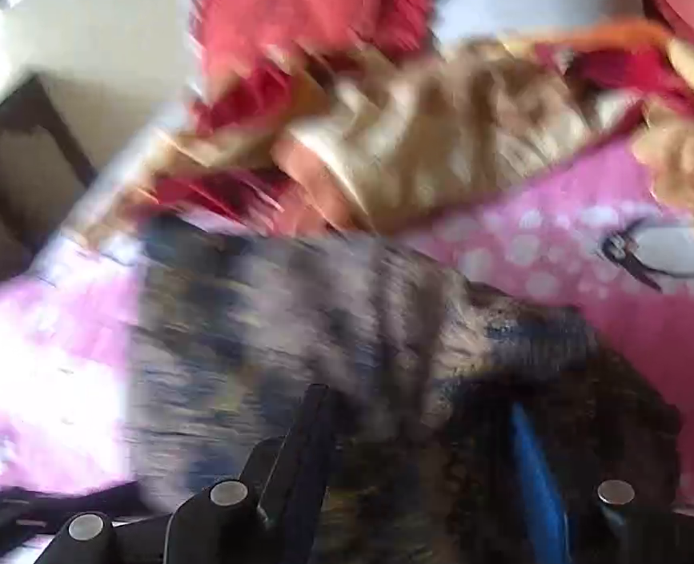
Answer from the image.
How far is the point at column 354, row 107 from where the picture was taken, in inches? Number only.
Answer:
11.4
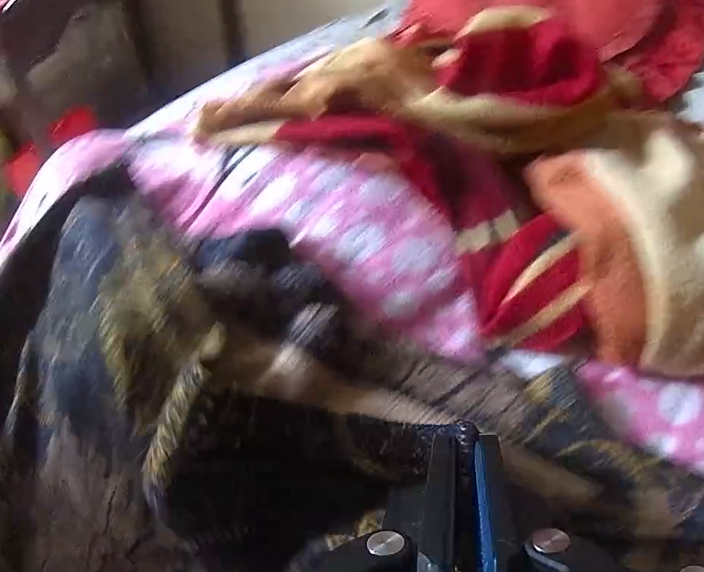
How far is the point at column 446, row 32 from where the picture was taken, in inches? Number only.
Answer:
11.8
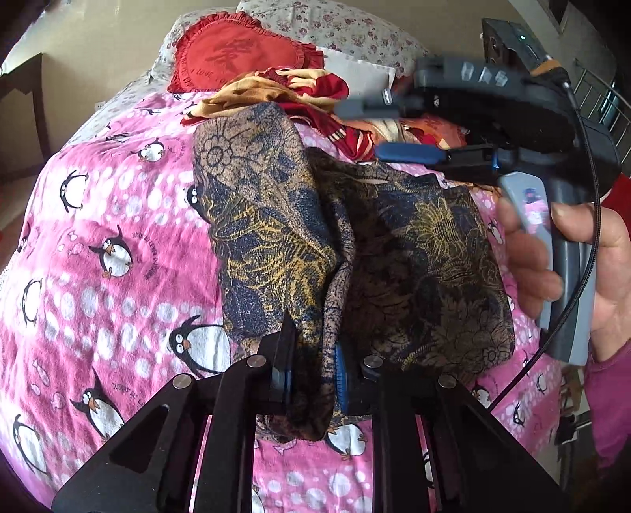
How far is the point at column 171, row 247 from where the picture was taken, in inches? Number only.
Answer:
7.6
